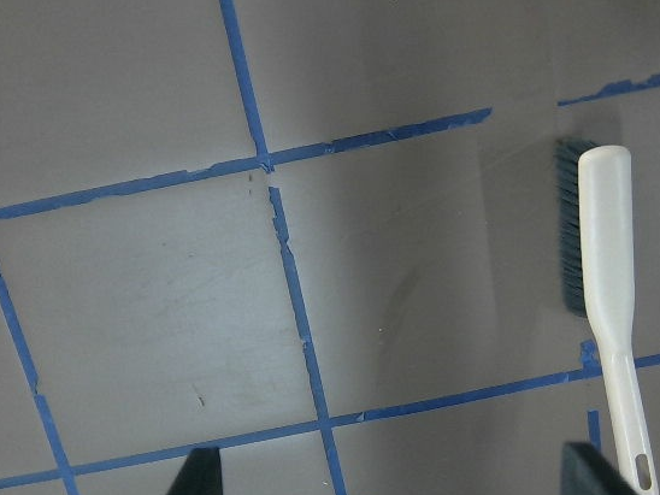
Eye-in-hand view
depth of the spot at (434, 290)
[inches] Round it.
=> 19 in
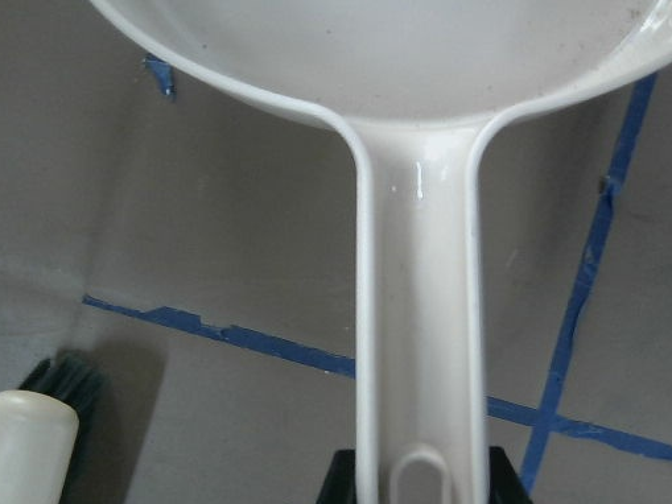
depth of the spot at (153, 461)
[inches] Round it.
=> 13 in
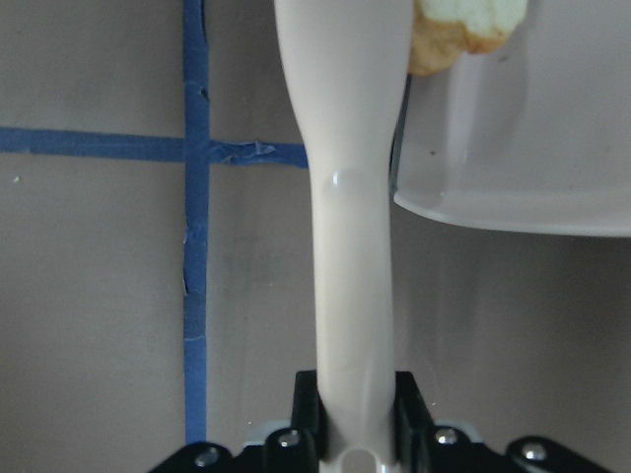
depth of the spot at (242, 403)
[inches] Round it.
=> 9 in
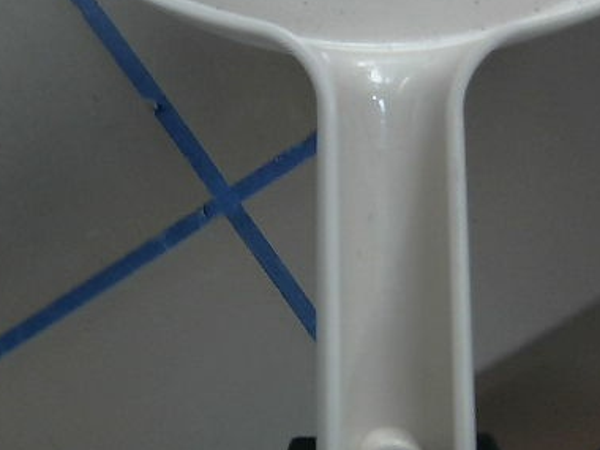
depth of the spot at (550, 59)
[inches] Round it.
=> 13 in
